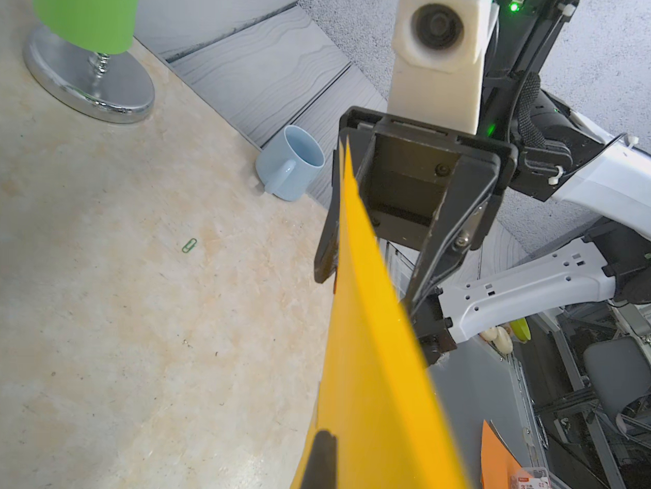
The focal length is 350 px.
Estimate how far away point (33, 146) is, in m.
0.37
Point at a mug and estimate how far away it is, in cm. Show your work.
Location: (292, 157)
Edge pixels: (267, 192), (309, 134)
Span in pixels = sqrt((309 - 267)**2 + (192 - 134)**2) = 72 px
Actual span ~ 12.6 cm
Distance = focal length * actual span / span in pixels = 350 * 12.6 / 72 = 61.2 cm
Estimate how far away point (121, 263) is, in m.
0.37
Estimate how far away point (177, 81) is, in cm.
59.6
